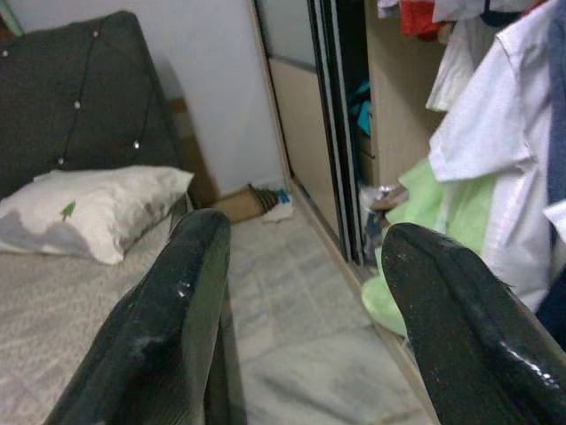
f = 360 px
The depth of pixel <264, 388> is 0.961 m.
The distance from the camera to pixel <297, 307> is 1.217 m.
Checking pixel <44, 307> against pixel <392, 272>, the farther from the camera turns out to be pixel <44, 307>.
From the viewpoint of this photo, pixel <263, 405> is 0.920 m away.
